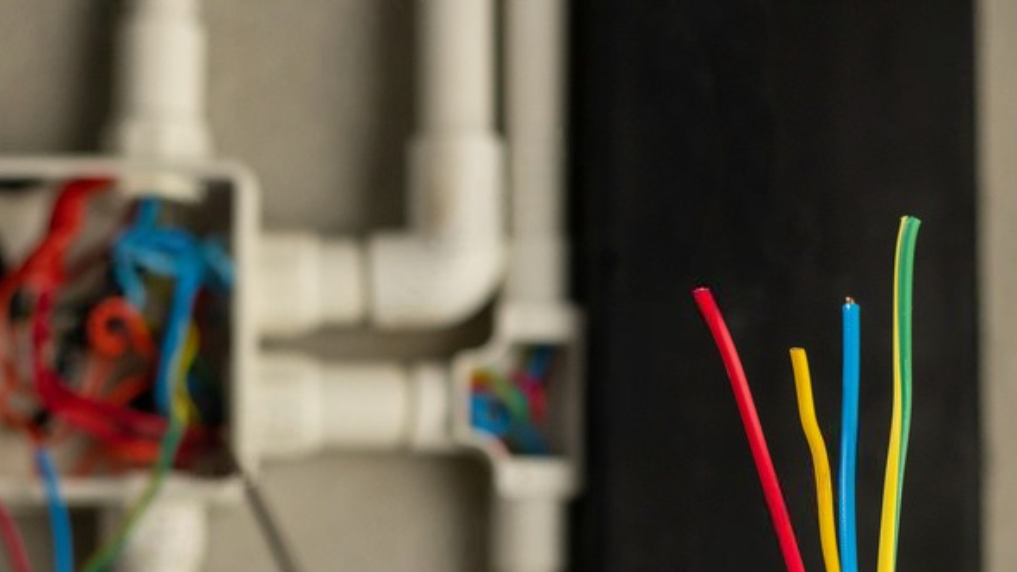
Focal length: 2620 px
i need the depth for the red electrical wire near (781, 521)
Use metres. Digits only.
0.477
Which is the closer of the two, the pvc elbow fitting near (442, 235) or the blue electrical wire near (852, 536)?
blue electrical wire
